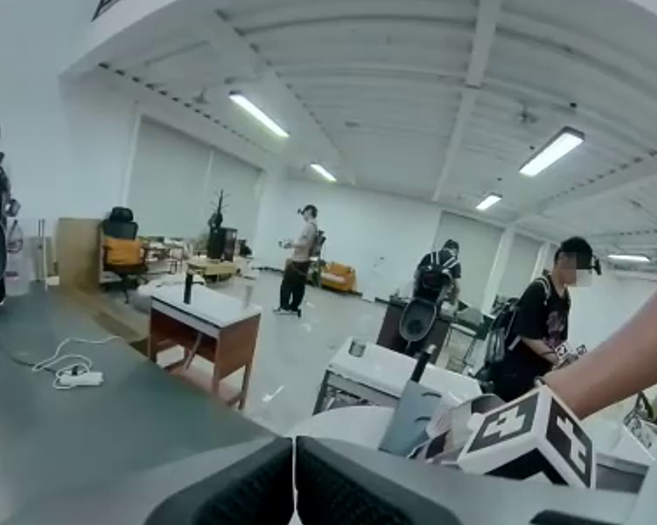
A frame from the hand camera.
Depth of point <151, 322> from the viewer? About 155.8 cm from the camera.
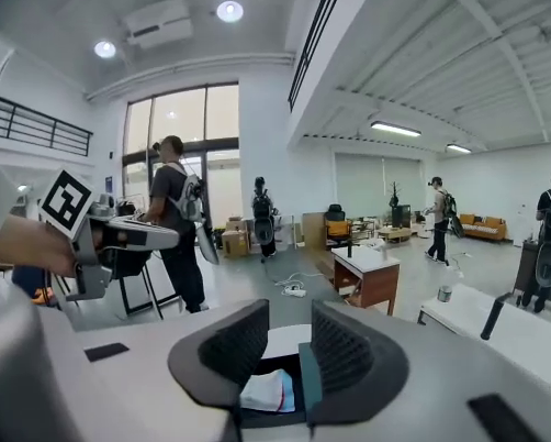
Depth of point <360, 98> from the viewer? About 219.7 cm from the camera.
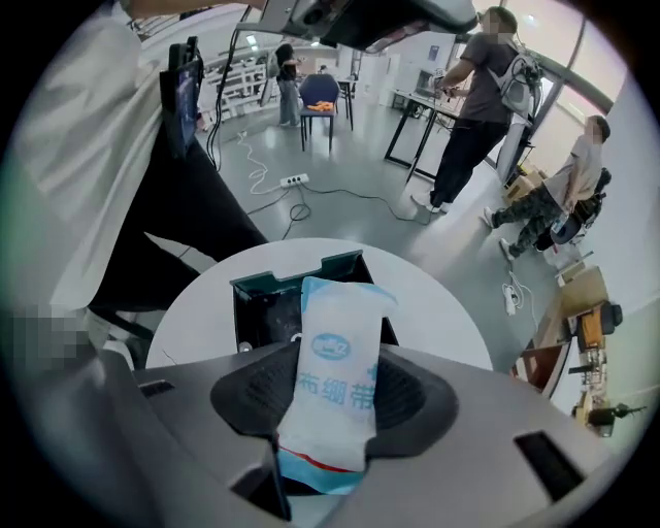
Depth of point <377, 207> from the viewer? About 134.5 cm from the camera.
